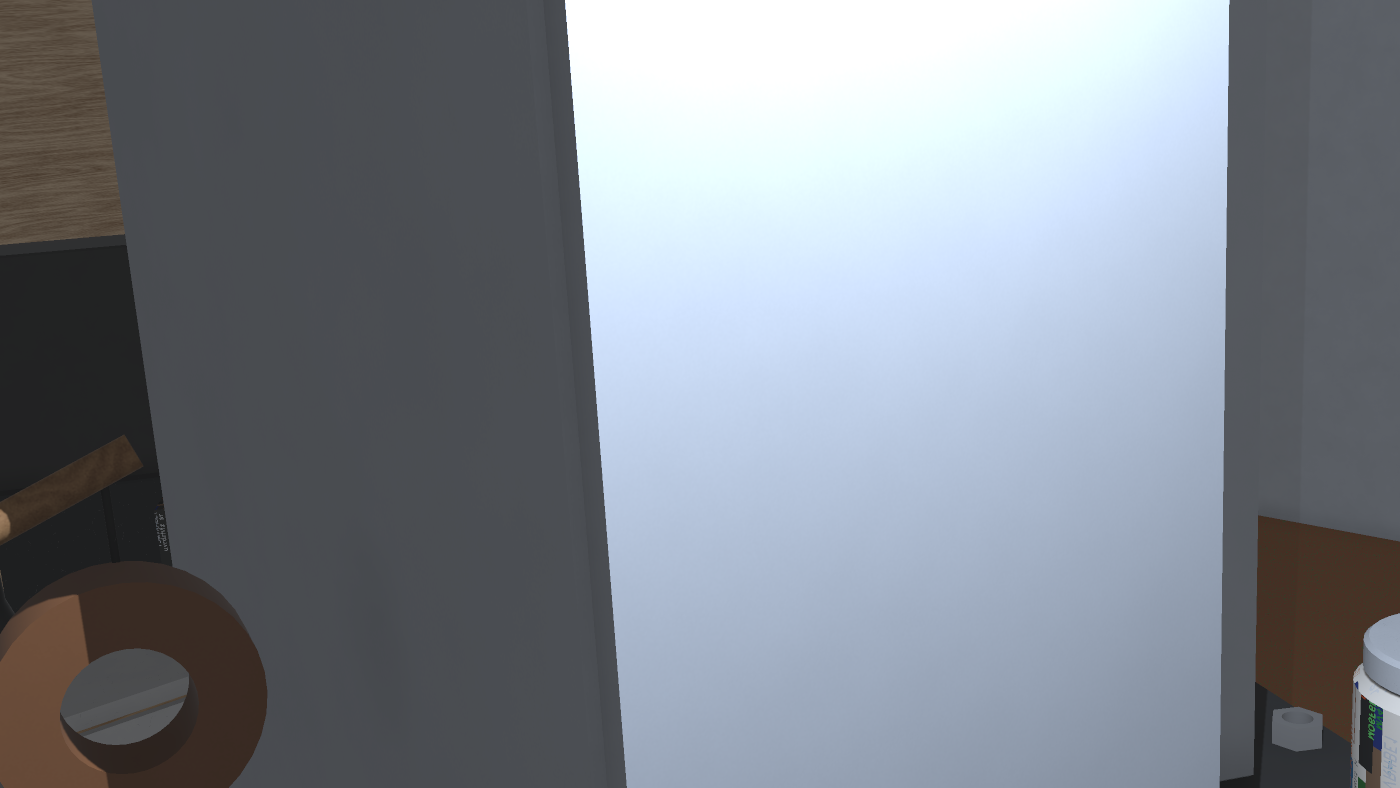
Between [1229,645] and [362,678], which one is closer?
[362,678]

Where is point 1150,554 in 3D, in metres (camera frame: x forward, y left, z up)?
(0.395, -0.113, -0.040)

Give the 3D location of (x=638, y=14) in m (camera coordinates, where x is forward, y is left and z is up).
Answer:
(0.292, 0.011, 0.071)

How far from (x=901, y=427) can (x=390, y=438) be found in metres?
0.13

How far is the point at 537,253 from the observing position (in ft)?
0.99

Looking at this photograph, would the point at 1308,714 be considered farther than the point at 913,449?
Yes

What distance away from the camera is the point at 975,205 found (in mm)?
345

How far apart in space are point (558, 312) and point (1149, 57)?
16.1cm

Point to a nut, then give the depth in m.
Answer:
[1297, 729], 0.854 m

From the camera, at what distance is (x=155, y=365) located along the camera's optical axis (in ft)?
1.90

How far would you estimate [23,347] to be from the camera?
2.70 metres

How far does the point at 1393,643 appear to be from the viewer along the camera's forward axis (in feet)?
2.13

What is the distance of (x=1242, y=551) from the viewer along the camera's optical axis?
799 mm

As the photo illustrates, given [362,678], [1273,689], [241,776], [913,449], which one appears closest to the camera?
[913,449]

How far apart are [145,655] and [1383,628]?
1.34 meters

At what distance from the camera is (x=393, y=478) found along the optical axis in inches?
15.36

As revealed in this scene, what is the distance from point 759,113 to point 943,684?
0.460ft

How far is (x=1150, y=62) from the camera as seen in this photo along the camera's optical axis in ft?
1.21
